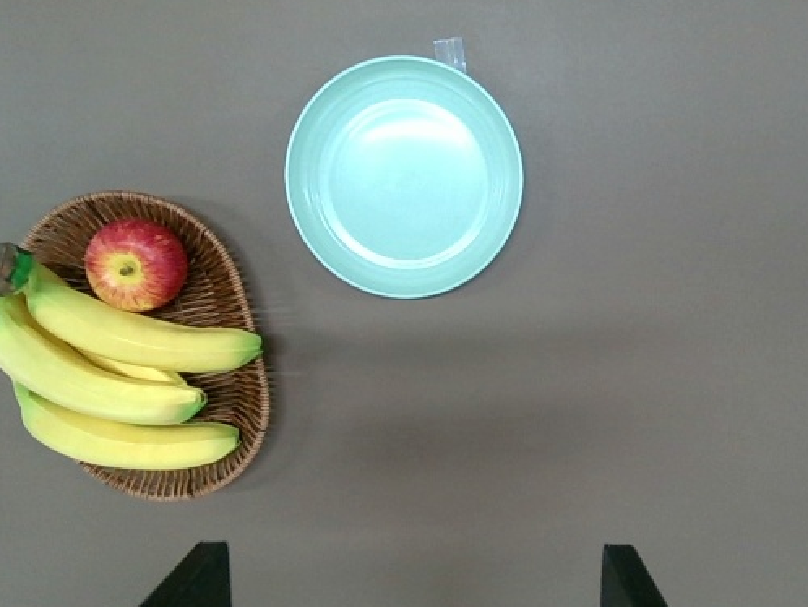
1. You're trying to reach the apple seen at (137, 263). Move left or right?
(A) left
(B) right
(A)
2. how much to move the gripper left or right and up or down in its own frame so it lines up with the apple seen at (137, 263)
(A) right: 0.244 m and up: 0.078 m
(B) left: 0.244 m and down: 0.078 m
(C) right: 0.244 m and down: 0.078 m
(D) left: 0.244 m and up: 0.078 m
(D)
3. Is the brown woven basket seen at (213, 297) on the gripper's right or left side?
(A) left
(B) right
(A)
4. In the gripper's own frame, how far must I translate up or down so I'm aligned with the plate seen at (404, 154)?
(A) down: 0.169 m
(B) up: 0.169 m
(B)
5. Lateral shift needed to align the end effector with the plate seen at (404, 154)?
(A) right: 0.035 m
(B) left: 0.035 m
(B)
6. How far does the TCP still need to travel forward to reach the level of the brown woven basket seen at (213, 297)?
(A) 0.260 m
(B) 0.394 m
(B)
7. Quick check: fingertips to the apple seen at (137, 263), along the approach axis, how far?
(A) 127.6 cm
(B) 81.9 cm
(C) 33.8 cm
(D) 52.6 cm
(C)
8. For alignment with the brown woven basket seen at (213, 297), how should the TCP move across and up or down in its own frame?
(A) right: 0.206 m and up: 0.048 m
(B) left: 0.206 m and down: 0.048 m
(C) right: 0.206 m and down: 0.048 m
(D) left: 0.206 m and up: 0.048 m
(D)
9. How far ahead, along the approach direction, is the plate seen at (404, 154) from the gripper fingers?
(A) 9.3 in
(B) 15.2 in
(B)
